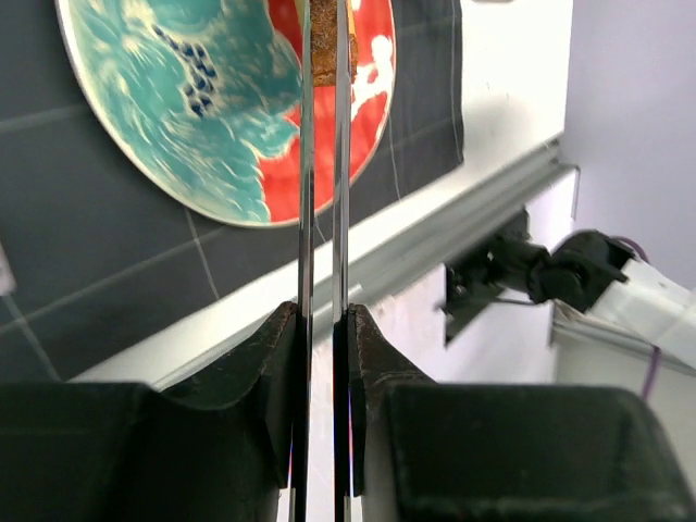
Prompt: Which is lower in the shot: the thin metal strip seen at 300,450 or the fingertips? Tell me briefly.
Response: The thin metal strip seen at 300,450 is lower in the shot.

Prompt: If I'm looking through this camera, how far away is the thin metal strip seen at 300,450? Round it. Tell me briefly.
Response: 11 cm from the camera.

